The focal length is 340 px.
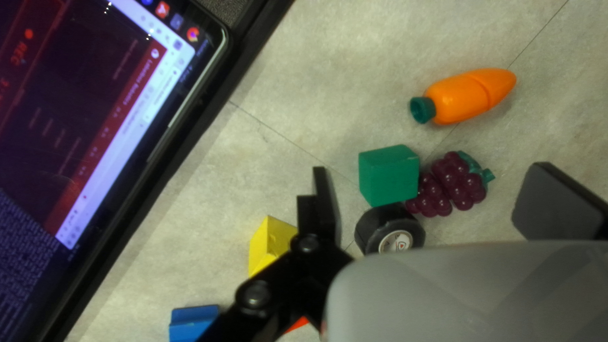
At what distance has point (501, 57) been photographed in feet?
0.874

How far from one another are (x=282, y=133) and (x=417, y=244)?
6.12 inches

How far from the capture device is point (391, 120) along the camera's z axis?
0.270 m

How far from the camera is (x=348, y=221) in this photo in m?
0.309

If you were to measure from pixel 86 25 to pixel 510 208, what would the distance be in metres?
0.396

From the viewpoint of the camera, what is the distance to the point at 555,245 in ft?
0.272

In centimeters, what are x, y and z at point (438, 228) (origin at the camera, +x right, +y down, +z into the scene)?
(13.6, 5.5, 34.1)

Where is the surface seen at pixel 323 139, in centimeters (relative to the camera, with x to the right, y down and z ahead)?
(1.6, -2.6, 26.4)

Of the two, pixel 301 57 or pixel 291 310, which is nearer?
pixel 291 310

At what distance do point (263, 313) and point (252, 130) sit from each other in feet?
0.557

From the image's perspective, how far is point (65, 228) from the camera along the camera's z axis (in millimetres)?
238

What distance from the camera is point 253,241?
28.6 cm

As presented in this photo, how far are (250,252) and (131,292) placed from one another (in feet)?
0.352

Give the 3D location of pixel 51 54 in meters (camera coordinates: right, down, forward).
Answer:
(-0.152, -0.072, 0.206)

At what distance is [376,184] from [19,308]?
0.290 meters

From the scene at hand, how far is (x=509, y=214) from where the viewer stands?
1.173 feet

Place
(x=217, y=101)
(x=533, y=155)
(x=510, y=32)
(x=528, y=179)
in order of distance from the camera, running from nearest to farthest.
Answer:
(x=528, y=179), (x=217, y=101), (x=510, y=32), (x=533, y=155)

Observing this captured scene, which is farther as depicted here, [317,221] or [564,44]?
[564,44]

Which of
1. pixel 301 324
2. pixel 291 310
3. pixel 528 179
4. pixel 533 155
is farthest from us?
pixel 533 155

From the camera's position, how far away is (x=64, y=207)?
23.4cm

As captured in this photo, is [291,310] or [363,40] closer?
[291,310]

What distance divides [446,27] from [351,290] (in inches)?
9.19

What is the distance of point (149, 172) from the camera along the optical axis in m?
0.223
